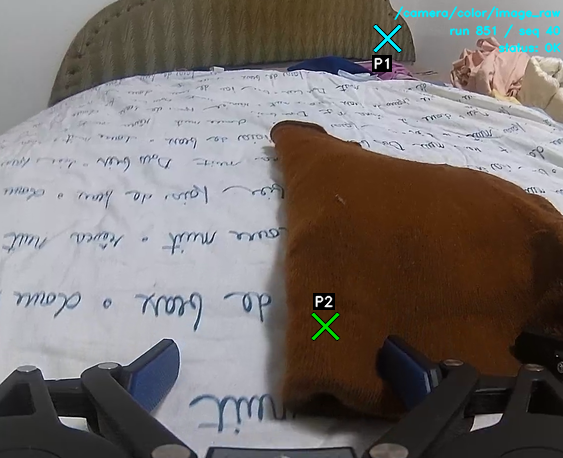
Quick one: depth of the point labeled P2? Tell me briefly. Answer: Roughly 139 mm.
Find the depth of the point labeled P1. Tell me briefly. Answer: About 1983 mm from the camera.
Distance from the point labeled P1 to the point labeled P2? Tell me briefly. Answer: Close to 2287 mm.
